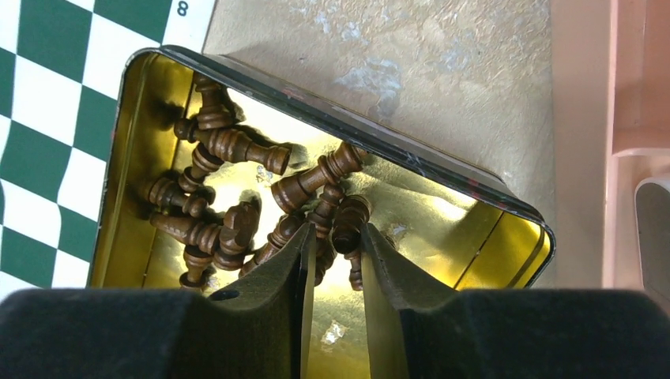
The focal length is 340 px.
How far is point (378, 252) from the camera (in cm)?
10.5
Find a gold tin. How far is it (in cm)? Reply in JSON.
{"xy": [468, 232], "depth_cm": 17.7}
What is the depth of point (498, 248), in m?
0.164
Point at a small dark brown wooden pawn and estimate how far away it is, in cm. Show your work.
Location: (196, 233)
Endpoints: (150, 218), (218, 241)
Size in pixels = sqrt((218 - 150)^2 + (241 - 218)^2) = 72 px
Real size: about 3.8 cm
Depth = focal length * real size / size in pixels = 340 * 3.8 / 72 = 17.9 cm
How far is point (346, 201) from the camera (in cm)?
17.2
